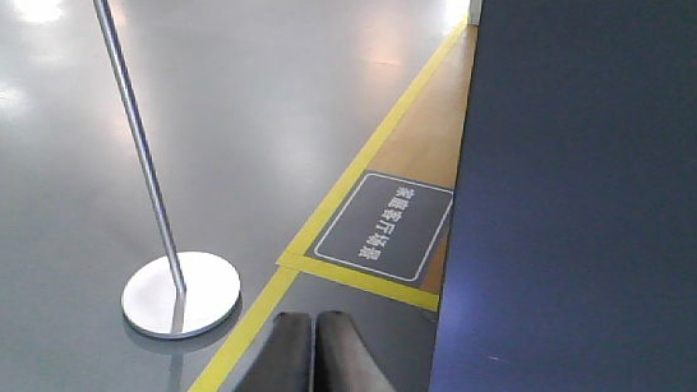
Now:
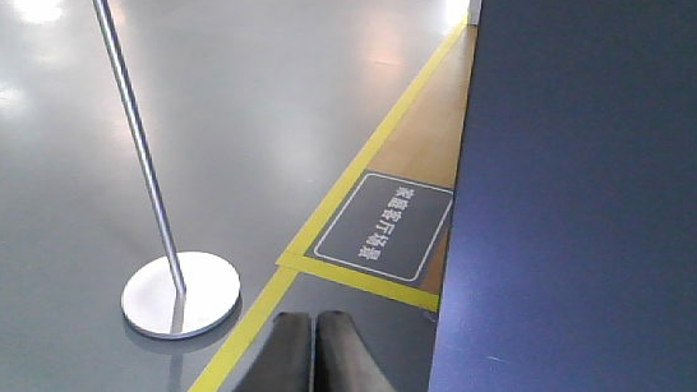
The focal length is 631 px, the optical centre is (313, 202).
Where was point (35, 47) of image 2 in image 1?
[35, 47]
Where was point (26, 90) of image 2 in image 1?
[26, 90]
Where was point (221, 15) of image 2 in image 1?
[221, 16]
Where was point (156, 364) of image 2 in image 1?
[156, 364]
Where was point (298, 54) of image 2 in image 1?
[298, 54]
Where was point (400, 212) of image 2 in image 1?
[400, 212]
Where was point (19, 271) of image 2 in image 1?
[20, 271]
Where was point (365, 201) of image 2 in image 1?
[366, 201]
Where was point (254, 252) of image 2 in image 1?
[254, 252]
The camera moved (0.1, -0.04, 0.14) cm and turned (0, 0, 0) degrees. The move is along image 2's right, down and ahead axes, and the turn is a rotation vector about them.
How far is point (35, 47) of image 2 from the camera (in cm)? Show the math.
Match in image 1: (35, 47)
Lens distortion: small
Without the rotation = (35, 47) rotated by (0, 0, 0) degrees = (35, 47)
Disparity in x = 35 - 35 = 0 px, too small to triangulate
Depth by eye: about 296.2 cm
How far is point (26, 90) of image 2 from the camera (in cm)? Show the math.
Match in image 1: (26, 90)
Lens distortion: small
Without the rotation = (26, 90) rotated by (0, 0, 0) degrees = (26, 90)
Disparity in x = 26 - 26 = 0 px, too small to triangulate
Depth by eye: about 258.3 cm
